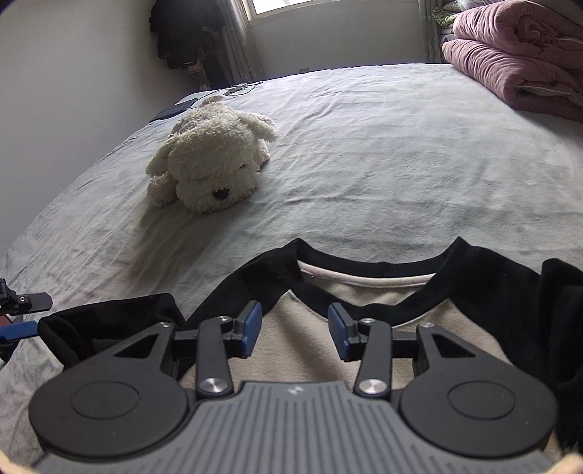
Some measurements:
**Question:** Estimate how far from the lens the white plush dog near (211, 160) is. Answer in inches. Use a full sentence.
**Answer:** In camera coordinates, the white plush dog near (211, 160) has a depth of 12.0 inches.

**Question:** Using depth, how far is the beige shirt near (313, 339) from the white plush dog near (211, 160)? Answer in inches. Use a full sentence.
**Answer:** The 3D distance between the beige shirt near (313, 339) and the white plush dog near (211, 160) comes to 9.3 inches.

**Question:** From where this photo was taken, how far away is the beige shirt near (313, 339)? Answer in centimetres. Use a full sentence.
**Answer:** Measured from the camera, the beige shirt near (313, 339) is 17.8 centimetres away.

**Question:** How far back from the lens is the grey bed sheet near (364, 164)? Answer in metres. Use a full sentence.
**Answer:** The grey bed sheet near (364, 164) appears at a camera distance of 0.341 metres.

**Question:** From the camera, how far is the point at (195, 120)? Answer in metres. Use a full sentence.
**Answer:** The distance between the lens and the point at (195, 120) is 0.390 metres.

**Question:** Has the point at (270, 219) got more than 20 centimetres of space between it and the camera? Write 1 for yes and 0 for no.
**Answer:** 1

